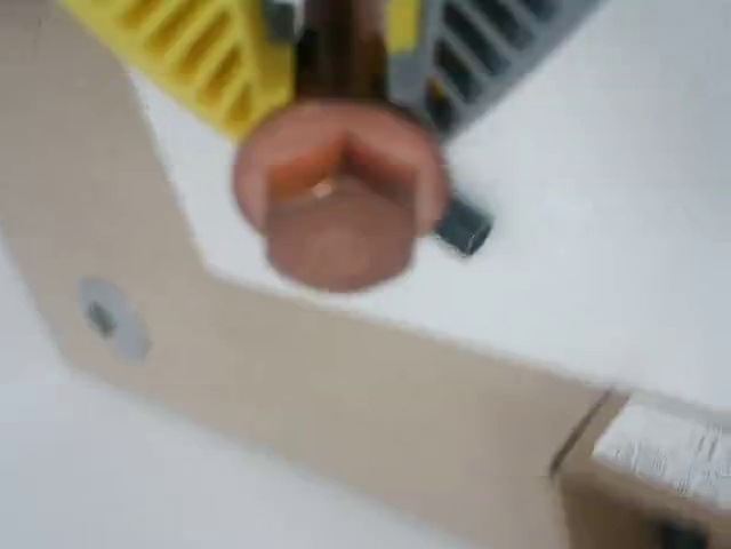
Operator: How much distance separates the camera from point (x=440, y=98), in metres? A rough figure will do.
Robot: 0.08 metres
